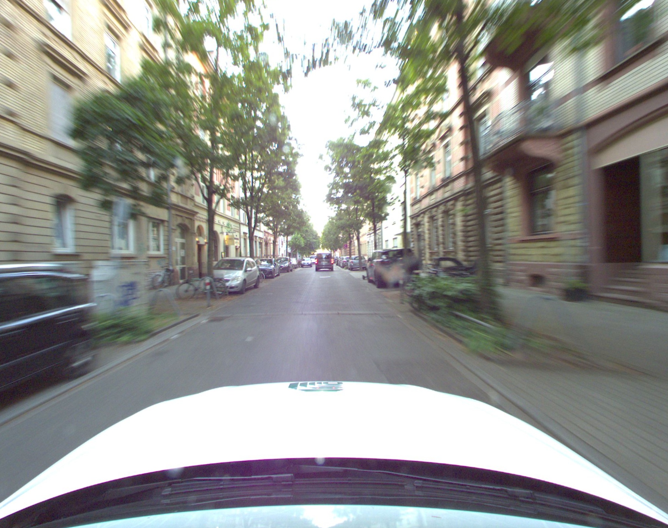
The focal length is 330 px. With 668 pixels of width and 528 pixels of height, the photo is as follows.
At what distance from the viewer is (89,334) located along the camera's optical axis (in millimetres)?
4625

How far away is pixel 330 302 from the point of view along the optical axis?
37.8ft

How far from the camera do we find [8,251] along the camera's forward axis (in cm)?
788

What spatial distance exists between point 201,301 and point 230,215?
17776 millimetres

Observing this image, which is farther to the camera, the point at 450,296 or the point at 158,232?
the point at 158,232

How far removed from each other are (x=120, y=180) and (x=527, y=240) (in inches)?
468

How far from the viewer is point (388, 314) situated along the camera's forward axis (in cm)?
928

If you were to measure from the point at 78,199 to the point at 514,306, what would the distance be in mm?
13722

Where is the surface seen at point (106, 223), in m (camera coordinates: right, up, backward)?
(-8.66, 1.52, -11.99)

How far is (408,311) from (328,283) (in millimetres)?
9917

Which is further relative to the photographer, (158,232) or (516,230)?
(158,232)

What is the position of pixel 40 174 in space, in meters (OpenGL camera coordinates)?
(-8.61, 2.58, -9.08)

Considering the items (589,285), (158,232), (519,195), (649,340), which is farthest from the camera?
(158,232)

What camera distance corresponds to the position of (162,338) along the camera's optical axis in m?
6.78

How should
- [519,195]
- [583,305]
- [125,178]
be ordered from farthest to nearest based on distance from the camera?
1. [519,195]
2. [583,305]
3. [125,178]

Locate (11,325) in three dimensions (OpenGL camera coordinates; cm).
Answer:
(-341, -64, -329)

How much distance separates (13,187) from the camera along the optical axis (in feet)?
26.3

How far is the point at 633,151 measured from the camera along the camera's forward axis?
7823 mm

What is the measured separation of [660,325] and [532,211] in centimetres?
613

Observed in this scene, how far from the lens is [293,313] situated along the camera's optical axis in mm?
9482

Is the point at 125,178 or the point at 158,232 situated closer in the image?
the point at 125,178

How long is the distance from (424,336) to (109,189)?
7.30 metres

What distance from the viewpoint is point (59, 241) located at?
1041 cm
